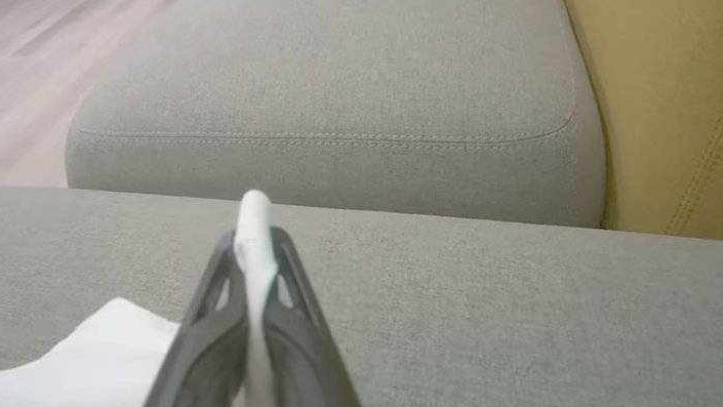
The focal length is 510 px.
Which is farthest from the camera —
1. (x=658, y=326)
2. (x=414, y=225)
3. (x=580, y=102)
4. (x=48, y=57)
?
(x=48, y=57)

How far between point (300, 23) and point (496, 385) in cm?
46.7

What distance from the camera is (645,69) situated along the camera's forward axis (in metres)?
0.441

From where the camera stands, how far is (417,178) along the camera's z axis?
1.519ft

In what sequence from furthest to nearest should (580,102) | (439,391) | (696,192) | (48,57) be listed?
(48,57) > (580,102) > (696,192) > (439,391)

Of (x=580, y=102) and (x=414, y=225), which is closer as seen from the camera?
(x=414, y=225)

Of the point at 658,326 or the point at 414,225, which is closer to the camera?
the point at 658,326

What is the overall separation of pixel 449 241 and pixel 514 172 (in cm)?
17.0

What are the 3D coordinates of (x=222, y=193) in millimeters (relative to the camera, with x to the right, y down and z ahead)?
(-138, -10, 488)

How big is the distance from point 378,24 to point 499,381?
0.434 m

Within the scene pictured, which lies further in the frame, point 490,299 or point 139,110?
point 139,110

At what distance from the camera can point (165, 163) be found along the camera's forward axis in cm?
49.3

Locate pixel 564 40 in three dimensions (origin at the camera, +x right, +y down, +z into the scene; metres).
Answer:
(0.201, -0.166, 0.565)

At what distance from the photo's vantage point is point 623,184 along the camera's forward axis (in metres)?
0.478

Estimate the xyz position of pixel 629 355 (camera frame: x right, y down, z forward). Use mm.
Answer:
(116, 67, 250)

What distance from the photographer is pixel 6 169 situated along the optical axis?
1047 millimetres

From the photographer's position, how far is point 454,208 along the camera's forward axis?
18.36 inches

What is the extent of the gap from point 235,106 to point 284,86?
2.08 inches

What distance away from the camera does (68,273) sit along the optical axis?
29.3 centimetres

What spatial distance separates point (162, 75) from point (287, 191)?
0.211m

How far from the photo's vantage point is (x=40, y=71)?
1440 millimetres

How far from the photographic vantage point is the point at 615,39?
0.507 m

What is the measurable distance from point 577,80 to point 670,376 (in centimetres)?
33.8
